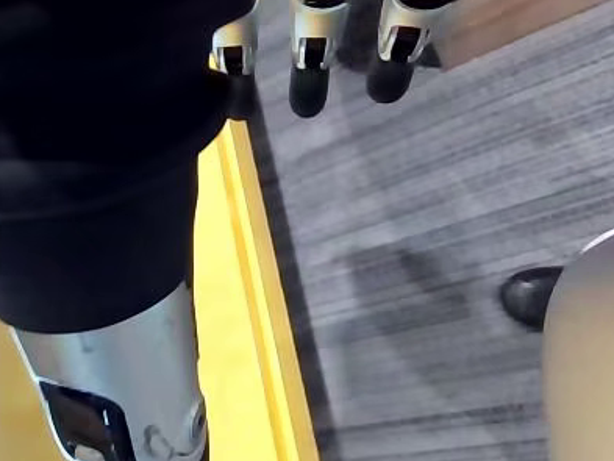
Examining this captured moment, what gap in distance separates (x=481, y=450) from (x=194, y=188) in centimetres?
60.6

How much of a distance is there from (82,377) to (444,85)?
0.652 meters

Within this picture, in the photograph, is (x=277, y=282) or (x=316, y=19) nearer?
(x=316, y=19)

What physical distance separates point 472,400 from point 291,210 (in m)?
0.326

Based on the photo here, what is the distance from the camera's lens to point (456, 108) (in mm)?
635

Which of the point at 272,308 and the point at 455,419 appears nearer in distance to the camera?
the point at 272,308

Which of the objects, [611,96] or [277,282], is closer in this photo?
[277,282]

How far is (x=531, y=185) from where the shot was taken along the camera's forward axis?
596mm

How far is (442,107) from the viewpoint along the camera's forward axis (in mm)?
642

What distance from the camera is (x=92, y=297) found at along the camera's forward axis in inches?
2.27

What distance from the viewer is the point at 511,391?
1.882 feet

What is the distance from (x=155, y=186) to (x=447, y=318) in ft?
1.941

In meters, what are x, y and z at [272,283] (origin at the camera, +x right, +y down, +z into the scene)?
(-0.036, 0.054, 0.488)

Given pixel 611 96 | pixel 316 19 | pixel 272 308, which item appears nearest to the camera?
pixel 316 19

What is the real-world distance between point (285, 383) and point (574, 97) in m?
0.463

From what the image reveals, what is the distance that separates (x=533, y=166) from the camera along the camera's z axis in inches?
23.56

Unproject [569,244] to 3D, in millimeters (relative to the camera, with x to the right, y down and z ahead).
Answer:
(287, 15, 576)

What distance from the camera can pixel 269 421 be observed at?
435mm

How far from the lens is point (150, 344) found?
66mm

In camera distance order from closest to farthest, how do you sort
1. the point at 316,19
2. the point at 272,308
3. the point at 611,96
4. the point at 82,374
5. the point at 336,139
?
1. the point at 82,374
2. the point at 316,19
3. the point at 272,308
4. the point at 611,96
5. the point at 336,139

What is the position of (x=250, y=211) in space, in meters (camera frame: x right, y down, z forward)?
(-0.059, -0.020, 0.490)

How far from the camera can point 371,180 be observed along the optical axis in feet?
2.167

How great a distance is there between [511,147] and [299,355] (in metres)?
0.374
